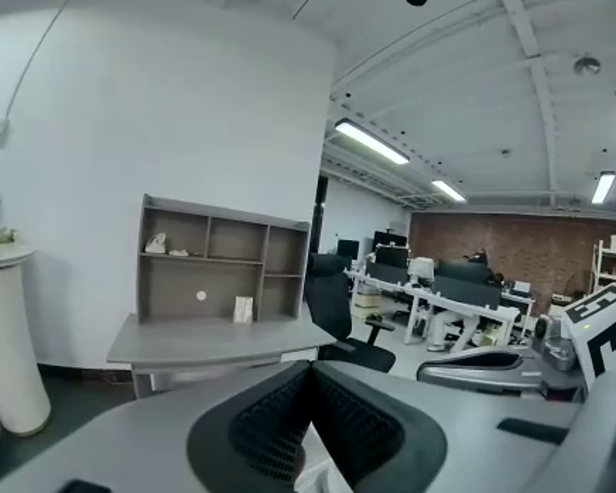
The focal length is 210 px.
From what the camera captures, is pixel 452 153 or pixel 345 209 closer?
pixel 452 153

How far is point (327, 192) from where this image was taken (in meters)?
4.545

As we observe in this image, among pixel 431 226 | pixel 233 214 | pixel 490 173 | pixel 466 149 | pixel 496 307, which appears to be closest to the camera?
pixel 233 214

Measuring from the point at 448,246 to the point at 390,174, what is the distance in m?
2.794

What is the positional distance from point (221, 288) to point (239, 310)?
167 mm

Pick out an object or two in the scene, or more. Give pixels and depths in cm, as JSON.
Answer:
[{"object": "desk", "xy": [219, 339], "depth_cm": 87.7}]

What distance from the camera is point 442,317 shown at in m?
2.503

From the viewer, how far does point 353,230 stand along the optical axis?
5.063 metres

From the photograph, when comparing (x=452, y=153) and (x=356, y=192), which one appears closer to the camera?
(x=452, y=153)

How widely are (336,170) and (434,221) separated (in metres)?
3.344

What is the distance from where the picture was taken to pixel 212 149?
1.063 metres

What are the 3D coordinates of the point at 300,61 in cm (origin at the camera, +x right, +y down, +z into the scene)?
(-6.6, -133.3, 126.1)

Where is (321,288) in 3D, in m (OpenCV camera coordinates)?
(0.103, 0.330, 1.624)

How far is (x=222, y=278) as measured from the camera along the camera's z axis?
45.41 inches

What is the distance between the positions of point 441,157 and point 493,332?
2903 mm

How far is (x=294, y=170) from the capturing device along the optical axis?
4.368ft

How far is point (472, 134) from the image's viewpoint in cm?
225.9

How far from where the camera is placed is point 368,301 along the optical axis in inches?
140.91
